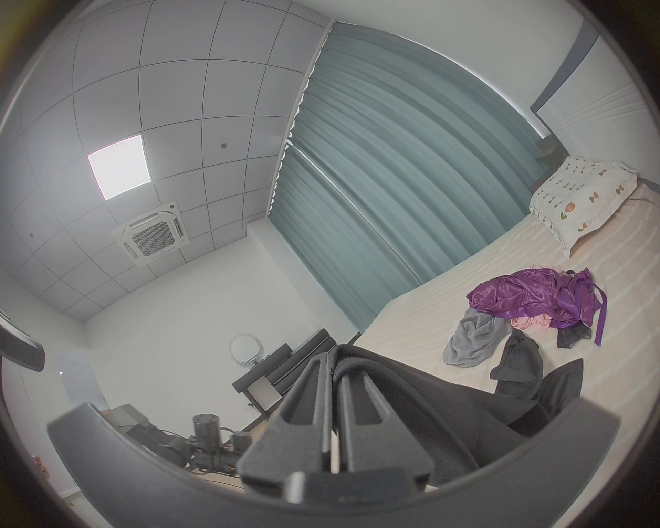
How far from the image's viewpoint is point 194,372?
6.670 feet

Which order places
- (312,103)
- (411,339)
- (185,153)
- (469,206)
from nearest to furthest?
(411,339), (469,206), (185,153), (312,103)

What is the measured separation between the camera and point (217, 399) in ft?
6.495

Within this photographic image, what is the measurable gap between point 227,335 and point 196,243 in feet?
5.296

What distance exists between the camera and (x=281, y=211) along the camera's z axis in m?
3.080

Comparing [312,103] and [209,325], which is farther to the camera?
[209,325]

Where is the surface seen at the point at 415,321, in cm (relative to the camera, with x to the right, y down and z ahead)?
(51.3, 34.6, 98.1)

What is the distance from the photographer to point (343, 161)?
1.802 metres

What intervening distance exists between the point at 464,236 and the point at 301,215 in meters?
2.201

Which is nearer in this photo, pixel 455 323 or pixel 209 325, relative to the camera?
pixel 455 323

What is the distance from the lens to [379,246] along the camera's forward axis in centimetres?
199.3

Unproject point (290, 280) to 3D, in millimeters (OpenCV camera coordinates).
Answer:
(-690, 277, 3035)

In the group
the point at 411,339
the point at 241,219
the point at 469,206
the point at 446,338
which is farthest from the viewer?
the point at 241,219

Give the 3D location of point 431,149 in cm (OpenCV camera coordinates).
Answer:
(83.6, -94.6, 119.2)

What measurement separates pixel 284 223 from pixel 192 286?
1997mm

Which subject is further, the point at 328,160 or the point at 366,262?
the point at 366,262

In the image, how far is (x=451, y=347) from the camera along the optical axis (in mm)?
487

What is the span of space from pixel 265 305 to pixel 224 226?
5.076 feet

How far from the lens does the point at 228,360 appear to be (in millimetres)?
2324

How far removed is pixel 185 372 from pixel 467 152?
4.212m

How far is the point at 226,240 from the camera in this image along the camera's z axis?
3.128m

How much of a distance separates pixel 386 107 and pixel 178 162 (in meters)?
2.180

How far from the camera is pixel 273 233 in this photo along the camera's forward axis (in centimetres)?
333.1
